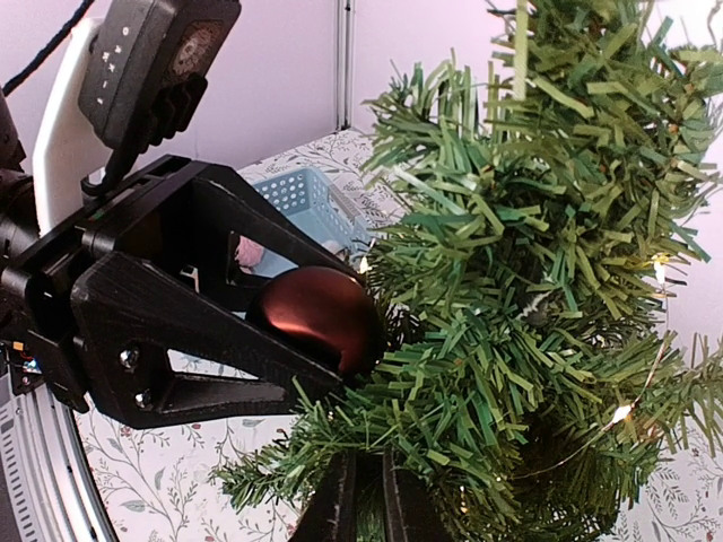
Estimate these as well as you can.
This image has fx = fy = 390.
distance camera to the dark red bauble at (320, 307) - 5 inches
